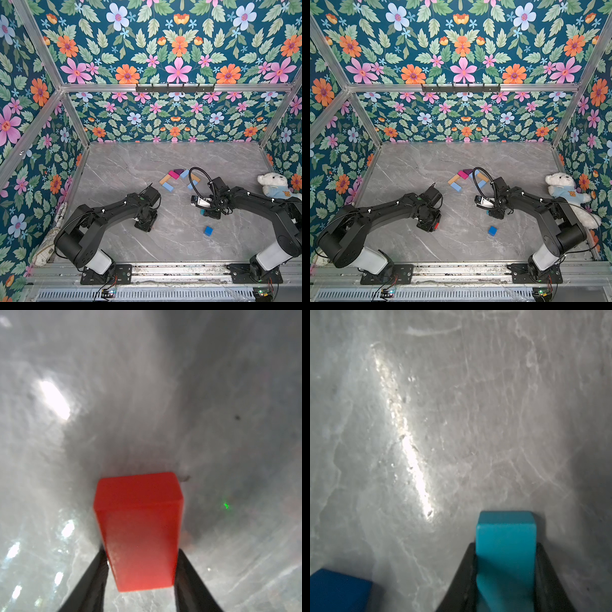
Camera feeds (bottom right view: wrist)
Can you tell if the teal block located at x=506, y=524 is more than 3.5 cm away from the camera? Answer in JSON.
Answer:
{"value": true}
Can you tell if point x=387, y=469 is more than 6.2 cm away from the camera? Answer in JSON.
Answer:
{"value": true}
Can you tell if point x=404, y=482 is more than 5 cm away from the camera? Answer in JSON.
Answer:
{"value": true}
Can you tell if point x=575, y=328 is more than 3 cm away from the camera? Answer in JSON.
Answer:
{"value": true}
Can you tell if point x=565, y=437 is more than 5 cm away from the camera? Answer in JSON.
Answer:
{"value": true}
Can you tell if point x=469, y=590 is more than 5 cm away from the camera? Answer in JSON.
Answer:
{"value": true}
